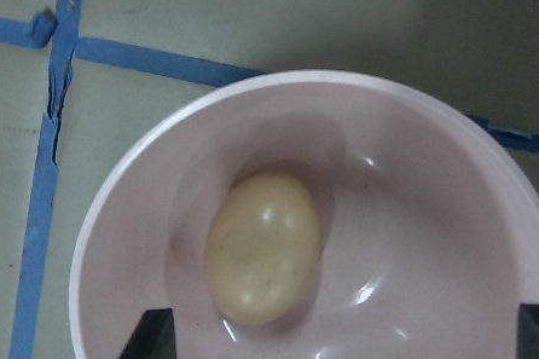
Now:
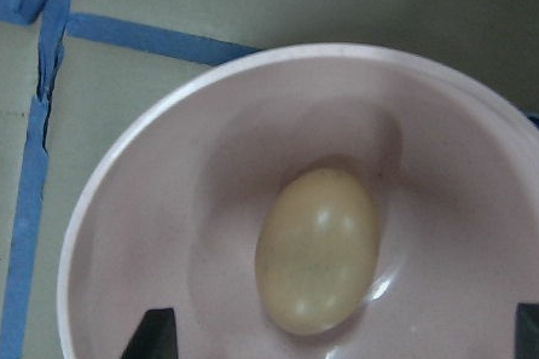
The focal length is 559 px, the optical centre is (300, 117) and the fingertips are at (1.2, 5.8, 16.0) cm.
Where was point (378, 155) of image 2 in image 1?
[363, 168]
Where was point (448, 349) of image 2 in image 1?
[431, 350]
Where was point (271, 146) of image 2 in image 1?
[264, 160]
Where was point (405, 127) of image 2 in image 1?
[386, 144]
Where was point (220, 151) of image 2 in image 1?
[217, 165]
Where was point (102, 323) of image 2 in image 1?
[109, 324]
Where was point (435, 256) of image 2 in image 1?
[418, 263]
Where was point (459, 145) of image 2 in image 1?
[436, 160]
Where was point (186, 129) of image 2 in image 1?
[186, 146]
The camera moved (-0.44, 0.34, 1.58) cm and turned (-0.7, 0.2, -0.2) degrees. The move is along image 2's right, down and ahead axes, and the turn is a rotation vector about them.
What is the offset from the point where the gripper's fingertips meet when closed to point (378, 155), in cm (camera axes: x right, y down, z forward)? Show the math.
In image 1: (363, 168)
Lens distortion: small, but the point shifts too little to triangulate reliably
Depth ≈ 20.8 cm
Right of the camera = (x − centre x) × depth / focal length = (378 − 300) × 20.8 / 559 = 2.9 cm
Down from the camera = (y − centre y) × depth / focal length = (155 − 117) × 20.8 / 559 = 1.4 cm
From the fingertips = (right, down, depth) − fingertips = (2.9, 1.4, 20.8) − (1.2, 5.8, 16.0) = (1.7, -4.4, 4.8) cm
Would the fingertips close on that exact spot? no
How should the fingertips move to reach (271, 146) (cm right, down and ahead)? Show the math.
In image 1: (264, 160)
Lens distortion: small
Without the rotation = (264, 160) rotated by (0.7, -0.2, 0.2) degrees = (262, 153)
Disparity in x = 262 − 271 = -9 px, too small to triangulate
Depth ≈ 20.5 cm
Right of the camera = (x − centre x) × depth / focal length = (271 − 300) × 20.5 / 559 = -1.1 cm
Down from the camera = (y − centre y) × depth / focal length = (146 − 117) × 20.5 / 559 = 1.1 cm
From the fingertips = (right, down, depth) − fingertips = (-1.1, 1.1, 20.5) − (1.2, 5.8, 16.0) = (-2.3, -4.7, 4.5) cm
Would the fingertips close on that exact spot? no
